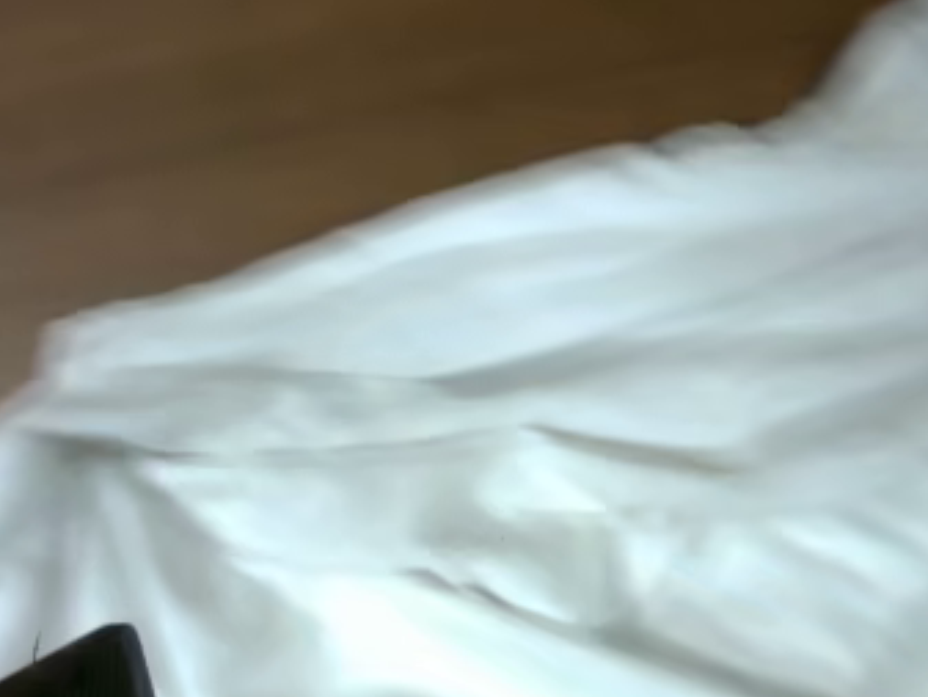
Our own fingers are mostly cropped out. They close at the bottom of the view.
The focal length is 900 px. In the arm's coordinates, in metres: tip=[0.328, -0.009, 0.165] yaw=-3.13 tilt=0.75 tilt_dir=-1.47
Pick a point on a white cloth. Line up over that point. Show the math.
White cloth: pixel (579, 497)
Spot straight below the gripper: (652, 647)
Error right in the picture ≈ -0.021 m
Error up in the picture ≈ 0.044 m
Picture right, in the arm's axes = (cos(yaw), sin(yaw)) = (cos(-3.13), sin(-3.13)) = (-1.000, -0.012)
Picture up, in the arm's axes = (-sin(yaw), cos(yaw)) = (0.012, -1.000)
Move = error right · picture right + error up · picture up = -0.021 · (-1.000, -0.012) + 0.044 · (0.012, -1.000) = (0.022, -0.044) m
Target = tip + move = (0.328, -0.009) + (0.022, -0.044) = (0.350, -0.053) m
Distance to move = √(0.022² + (-0.044)²) = 0.049 m
Lined up before moving (within 0.02 m)? 0.049 ≥ 0.02, so no
